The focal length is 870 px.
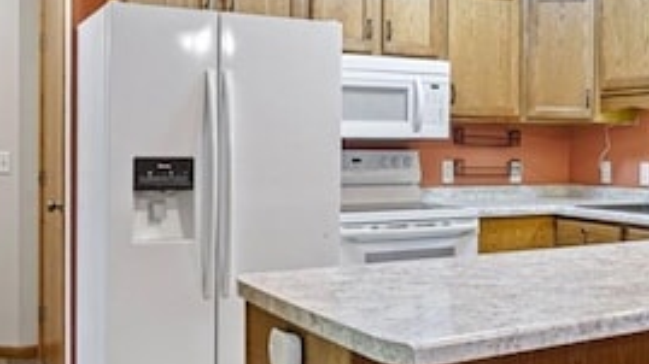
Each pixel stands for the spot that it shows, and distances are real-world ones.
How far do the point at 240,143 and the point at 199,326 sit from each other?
2.27ft

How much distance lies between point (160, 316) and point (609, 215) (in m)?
1.98

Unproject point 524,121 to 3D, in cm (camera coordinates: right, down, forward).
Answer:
(106, -32, 455)

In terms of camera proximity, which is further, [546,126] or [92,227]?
[546,126]

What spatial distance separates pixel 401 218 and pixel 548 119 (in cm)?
112

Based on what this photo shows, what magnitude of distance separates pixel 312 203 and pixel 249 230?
0.89 feet

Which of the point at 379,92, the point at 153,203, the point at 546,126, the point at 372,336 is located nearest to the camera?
the point at 372,336

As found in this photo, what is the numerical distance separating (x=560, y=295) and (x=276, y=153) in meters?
1.82

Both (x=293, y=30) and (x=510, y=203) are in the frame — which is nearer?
(x=293, y=30)

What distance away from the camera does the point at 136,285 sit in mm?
3241

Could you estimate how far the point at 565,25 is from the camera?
445 cm

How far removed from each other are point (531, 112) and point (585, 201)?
72cm

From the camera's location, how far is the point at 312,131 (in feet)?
11.3

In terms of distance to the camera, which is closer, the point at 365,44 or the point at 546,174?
the point at 365,44

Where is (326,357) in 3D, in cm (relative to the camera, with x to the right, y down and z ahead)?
(1, 33, 165)

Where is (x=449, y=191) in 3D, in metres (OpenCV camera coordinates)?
(0.68, 0.05, 4.69)

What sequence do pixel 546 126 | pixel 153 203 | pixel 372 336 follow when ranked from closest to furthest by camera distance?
pixel 372 336, pixel 153 203, pixel 546 126

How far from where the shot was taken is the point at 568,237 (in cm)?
413

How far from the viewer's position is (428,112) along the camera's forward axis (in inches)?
165

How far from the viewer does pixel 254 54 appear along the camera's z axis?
3.34m

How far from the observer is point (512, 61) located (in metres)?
4.49

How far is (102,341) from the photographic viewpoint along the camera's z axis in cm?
325

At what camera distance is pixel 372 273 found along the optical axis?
6.75 feet
